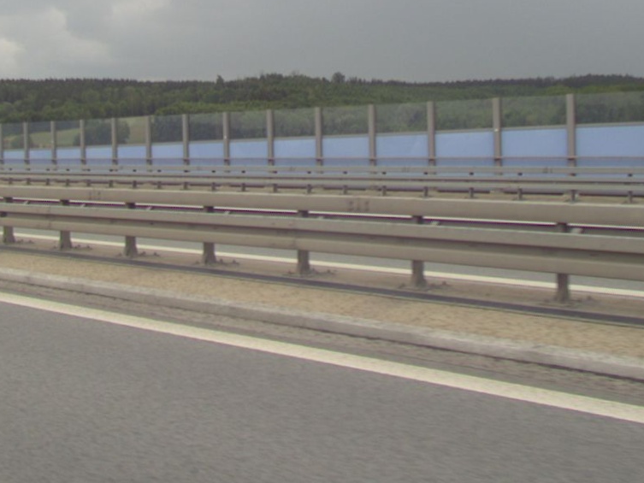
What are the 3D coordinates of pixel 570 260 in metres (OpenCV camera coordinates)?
(1.88, 0.12, 6.74)

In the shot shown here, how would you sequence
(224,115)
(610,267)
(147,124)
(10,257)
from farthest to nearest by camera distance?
(147,124) > (224,115) > (10,257) > (610,267)

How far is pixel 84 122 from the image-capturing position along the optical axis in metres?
33.8

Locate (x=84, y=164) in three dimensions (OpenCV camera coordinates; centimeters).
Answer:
(-967, -300, 3398)

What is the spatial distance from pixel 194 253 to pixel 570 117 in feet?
46.6

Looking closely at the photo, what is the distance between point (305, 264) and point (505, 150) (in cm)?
1491

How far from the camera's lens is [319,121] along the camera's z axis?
26.6m

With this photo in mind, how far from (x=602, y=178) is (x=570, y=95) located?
8.84ft

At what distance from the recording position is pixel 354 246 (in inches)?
311

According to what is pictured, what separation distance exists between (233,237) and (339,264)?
1763 mm

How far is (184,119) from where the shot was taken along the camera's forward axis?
3021 centimetres

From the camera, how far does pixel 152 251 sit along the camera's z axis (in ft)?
34.7

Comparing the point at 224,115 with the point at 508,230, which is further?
the point at 224,115

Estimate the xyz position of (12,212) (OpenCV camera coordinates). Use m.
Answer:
(-4.15, -0.36, 11.20)

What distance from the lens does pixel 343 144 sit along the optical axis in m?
26.3

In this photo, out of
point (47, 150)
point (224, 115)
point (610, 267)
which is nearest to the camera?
point (610, 267)

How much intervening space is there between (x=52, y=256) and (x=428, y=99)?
15.8 m

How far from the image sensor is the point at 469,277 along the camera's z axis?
28.3 feet

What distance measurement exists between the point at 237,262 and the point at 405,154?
1609 cm

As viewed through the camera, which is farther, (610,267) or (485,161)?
(485,161)

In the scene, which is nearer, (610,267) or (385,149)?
(610,267)

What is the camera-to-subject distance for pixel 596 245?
6.63 m

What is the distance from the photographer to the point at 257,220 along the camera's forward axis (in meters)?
8.57
